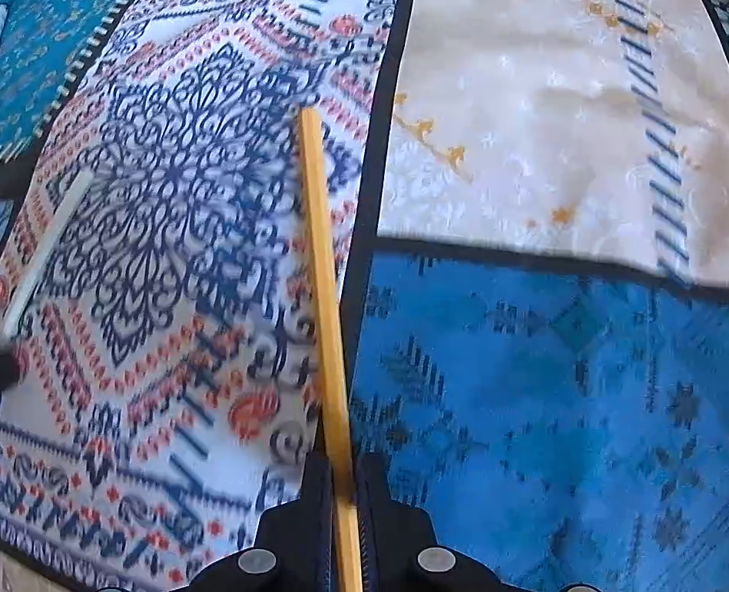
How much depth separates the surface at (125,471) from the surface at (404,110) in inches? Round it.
1 in
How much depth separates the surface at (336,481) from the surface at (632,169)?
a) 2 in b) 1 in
b) 1 in
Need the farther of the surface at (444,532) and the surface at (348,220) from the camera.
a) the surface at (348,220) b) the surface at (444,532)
a) the surface at (348,220)
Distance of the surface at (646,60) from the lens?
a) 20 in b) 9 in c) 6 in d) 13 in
c) 6 in
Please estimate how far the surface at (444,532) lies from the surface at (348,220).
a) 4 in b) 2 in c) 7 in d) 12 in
a) 4 in
